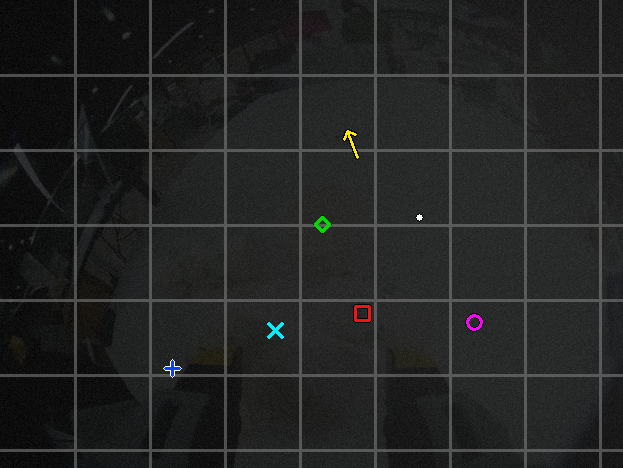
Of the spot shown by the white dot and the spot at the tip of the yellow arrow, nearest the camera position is the spot shown by the white dot.
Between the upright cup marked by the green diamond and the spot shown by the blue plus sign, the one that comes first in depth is the upright cup marked by the green diamond.
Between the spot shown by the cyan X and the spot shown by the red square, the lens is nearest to the spot shown by the red square.
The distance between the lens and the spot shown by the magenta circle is 15.1 cm.
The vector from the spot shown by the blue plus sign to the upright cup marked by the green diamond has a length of 28.6 cm.
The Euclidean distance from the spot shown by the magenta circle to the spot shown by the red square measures 13.3 cm.
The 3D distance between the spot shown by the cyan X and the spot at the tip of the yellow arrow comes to 40.4 cm.
